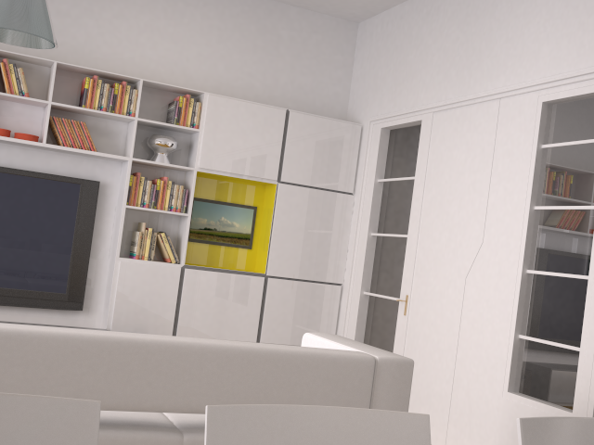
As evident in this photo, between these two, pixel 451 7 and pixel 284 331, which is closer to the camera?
pixel 451 7

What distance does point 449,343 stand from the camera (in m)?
5.74

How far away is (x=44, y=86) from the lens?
6.77 meters

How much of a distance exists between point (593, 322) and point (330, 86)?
4.05 m

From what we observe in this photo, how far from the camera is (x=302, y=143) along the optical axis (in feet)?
23.9

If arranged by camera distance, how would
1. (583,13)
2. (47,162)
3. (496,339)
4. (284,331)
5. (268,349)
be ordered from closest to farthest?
(268,349) < (583,13) < (496,339) < (47,162) < (284,331)

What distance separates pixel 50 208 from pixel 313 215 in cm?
221

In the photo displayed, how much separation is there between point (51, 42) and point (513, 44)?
2.96m

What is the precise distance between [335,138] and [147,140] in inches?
65.0

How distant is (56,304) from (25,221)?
2.34 feet

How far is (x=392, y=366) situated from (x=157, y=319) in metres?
3.82

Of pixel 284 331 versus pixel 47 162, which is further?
pixel 284 331

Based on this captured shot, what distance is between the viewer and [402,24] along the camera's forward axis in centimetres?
707

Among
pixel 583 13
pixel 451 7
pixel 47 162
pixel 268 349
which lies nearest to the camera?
pixel 268 349

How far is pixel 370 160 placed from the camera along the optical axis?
7.26 meters

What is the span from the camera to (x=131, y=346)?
116 inches

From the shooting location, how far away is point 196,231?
23.8 ft

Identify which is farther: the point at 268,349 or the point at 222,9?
the point at 222,9

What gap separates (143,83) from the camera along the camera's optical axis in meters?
6.94

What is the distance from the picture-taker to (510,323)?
16.9 ft

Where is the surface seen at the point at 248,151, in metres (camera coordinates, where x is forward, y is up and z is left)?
(7.10, 0.61, 0.42)

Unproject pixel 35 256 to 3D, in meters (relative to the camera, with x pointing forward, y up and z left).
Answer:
(6.68, -0.27, 2.08)

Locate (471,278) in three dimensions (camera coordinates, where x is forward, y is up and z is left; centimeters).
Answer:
(560, -39, -120)
